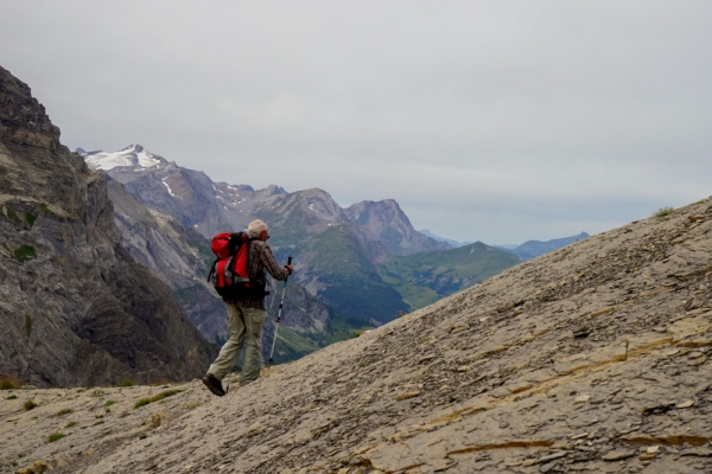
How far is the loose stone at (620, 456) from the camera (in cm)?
563.7
